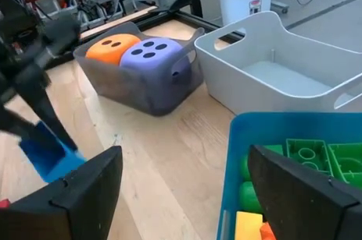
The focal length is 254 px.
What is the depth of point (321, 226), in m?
0.06
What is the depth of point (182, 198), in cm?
25.9
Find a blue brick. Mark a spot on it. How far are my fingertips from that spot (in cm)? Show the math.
Where the fingertips would meet: pixel (184, 155), depth ≈ 10.9 cm
Blue brick: pixel (47, 153), depth ≈ 23.1 cm
Ahead = object depth - fingertip depth = 23.1 - 10.9 = 12.2 cm
Right of the fingertips ≈ -11.4 cm
Down from the fingertips ≈ 2.0 cm
Straight-line distance = √(ahead² + right² + down²) = √(12.2² + (-11.4)² + 2.0²) = 16.8 cm
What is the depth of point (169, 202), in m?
0.26
